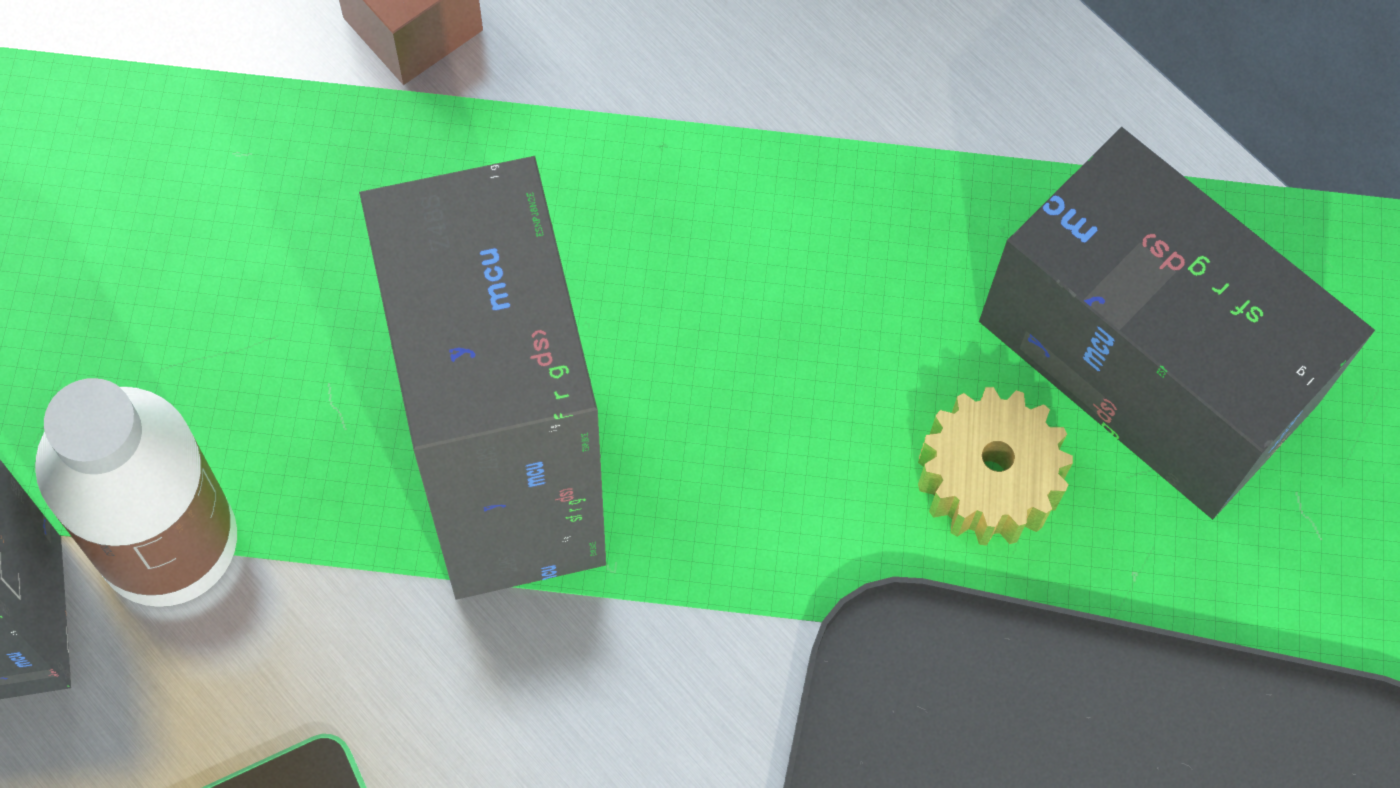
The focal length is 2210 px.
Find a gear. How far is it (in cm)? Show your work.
Location: (1005, 446)
Edge pixels: (929, 434), (1059, 499)
Span in pixels = √((1059 − 929)² + (499 − 434)²) = 145 px
Actual span ≈ 5.7 cm
Distance from the camera = focal length × actual span ÷ span in pixels = 2210 × 5.7 ÷ 145 = 86.9 cm
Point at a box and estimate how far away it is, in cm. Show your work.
Location: (1169, 321)
Edge pixels: (1039, 209), (1297, 427)
Span in pixels = √((1297 − 1039)² + (427 − 209)²) = 338 px
Actual span ≈ 12.5 cm
Distance from the camera = focal length × actual span ÷ span in pixels = 2210 × 12.5 ÷ 338 = 81.7 cm
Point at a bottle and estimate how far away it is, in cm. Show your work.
Location: (135, 492)
Edge pixels: (72, 536), (196, 443)
Span in pixels = √((196 − 72)² + (536 − 443)²) = 155 px
Actual span ≈ 5.3 cm
Distance from the camera = focal length × actual span ÷ span in pixels = 2210 × 5.3 ÷ 155 = 75.6 cm
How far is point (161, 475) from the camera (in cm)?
76.6
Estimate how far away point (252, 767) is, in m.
0.82
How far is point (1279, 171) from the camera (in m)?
1.35
